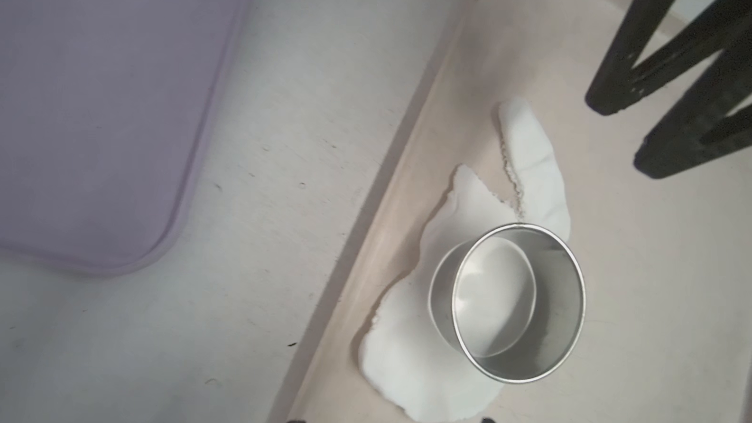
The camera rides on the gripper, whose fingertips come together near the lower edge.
axial distance tip to the thin ragged white sheet seen at <404, 365> = 67 millimeters
lateral gap from the jaws to the thin ragged white sheet seen at <404, 365> = Right by 27 millimeters
